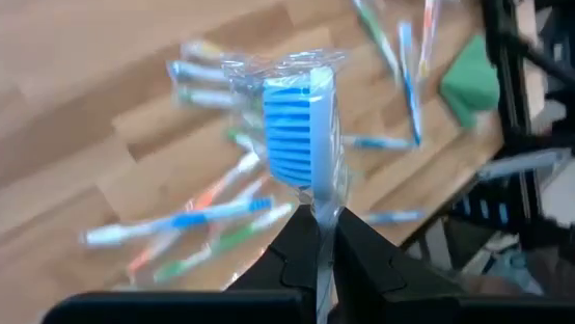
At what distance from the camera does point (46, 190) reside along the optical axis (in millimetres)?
290

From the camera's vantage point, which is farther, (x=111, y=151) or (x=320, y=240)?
(x=111, y=151)

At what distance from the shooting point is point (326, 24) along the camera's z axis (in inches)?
16.76

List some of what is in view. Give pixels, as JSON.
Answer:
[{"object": "clear wrapper", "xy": [302, 123]}]

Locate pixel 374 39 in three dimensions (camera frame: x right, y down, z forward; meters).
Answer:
(0.122, -0.171, 0.472)

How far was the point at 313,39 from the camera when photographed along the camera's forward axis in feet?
1.38

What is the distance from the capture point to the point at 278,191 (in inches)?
16.28

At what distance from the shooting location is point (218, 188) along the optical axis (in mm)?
370

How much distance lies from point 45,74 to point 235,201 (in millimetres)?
212

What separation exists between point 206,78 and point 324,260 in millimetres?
301

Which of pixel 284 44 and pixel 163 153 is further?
pixel 284 44

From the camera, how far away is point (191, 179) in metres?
0.36

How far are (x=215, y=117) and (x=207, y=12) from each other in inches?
4.22

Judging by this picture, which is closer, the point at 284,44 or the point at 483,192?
the point at 284,44

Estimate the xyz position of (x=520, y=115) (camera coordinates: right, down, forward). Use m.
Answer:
(0.475, -0.094, 0.678)

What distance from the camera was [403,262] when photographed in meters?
0.07

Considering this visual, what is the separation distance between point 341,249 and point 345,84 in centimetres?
40.0

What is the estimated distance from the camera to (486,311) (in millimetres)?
34
